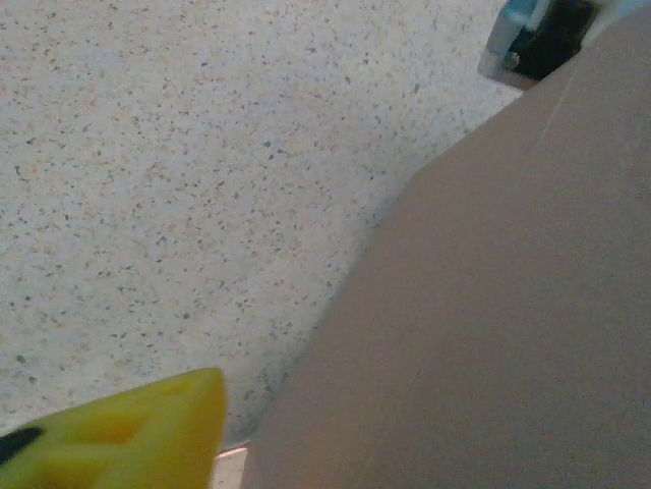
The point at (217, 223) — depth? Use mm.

223

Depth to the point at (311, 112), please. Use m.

0.251

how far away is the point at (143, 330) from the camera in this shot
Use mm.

202

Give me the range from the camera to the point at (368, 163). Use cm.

24.5

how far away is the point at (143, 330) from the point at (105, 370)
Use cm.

2.5

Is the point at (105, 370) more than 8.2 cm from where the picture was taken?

yes

